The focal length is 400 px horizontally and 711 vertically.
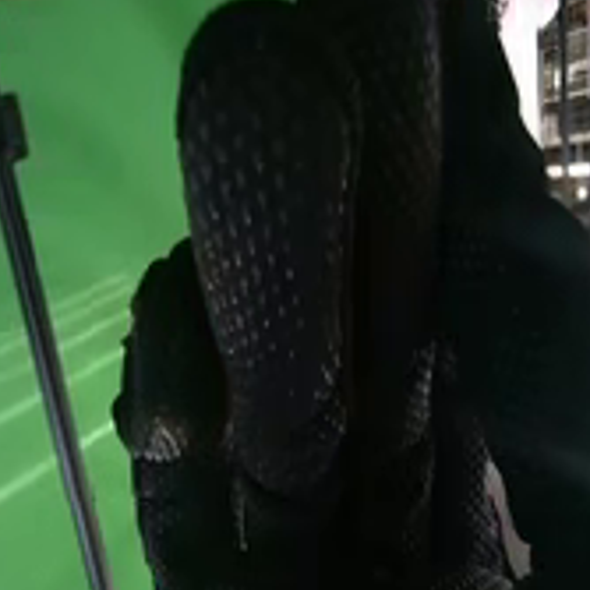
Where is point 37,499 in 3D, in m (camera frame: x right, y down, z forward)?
(-0.693, 0.312, 1.103)

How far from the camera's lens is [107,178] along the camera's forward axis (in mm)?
1090

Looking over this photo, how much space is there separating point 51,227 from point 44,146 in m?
0.111

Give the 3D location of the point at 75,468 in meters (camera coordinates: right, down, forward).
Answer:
(-0.204, 0.092, 0.382)

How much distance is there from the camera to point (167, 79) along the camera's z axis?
114.7 cm

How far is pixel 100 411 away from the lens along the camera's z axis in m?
1.115

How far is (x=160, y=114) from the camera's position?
114.4cm

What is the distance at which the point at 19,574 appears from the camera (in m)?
1.100

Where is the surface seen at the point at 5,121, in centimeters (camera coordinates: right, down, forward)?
(-24.0, -8.0, 35.1)

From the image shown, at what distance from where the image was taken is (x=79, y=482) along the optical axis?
38.4 cm

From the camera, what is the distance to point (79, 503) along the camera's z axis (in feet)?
1.260

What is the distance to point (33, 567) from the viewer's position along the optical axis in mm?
1112

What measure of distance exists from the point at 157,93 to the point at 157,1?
135 mm

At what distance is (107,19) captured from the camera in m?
1.067

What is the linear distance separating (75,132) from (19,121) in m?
0.771

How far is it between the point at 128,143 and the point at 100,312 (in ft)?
0.874

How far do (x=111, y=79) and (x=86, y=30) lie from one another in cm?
8.1
